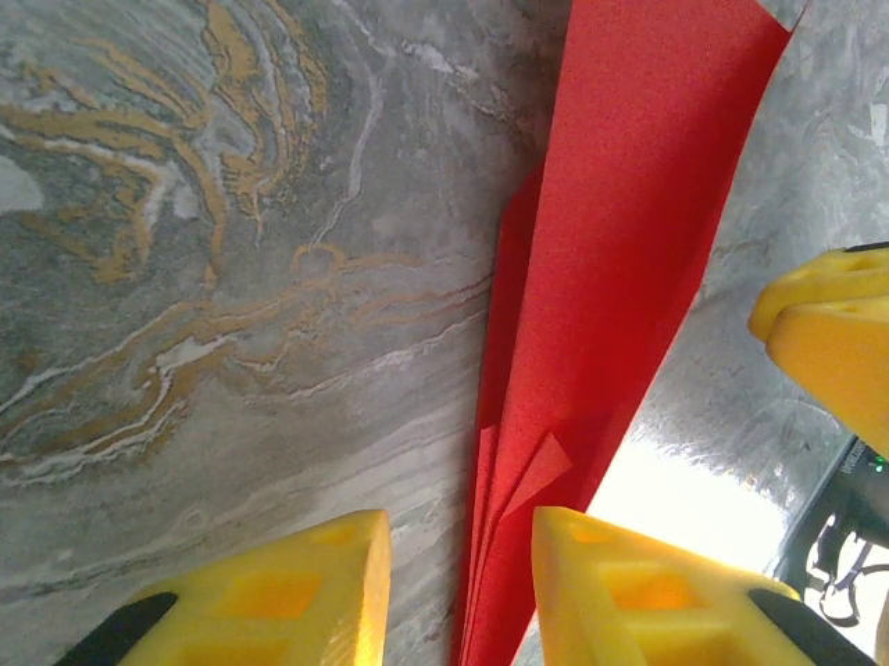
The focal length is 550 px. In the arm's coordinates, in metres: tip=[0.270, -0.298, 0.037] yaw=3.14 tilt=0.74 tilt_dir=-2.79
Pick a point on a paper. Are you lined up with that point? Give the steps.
Paper: pixel (624, 276)
Where the gripper would land if it went straight down: (383, 488)
Gap right in the picture ≈ 0.069 m
Gap up in the picture ≈ 0.039 m
Picture right, in the arm's axes = (cos(yaw), sin(yaw)) = (cos(3.14), sin(3.14)) = (-1.000, 0.002)
Picture up, in the arm's axes = (-sin(yaw), cos(yaw)) = (-0.002, -1.000)
Move = gap right × picture right + gap up × picture up = 0.069 × (-1.000, 0.002) + 0.039 × (-0.002, -1.000) = (-0.069, -0.039) m
New position = tip + move = (0.270, -0.298) + (-0.069, -0.039) = (0.201, -0.337) m
Distance to move = √((-0.069)² + (-0.039)²) = 0.079 m
Lined up (within 0.02 m)? 0.079 ≥ 0.02, so no
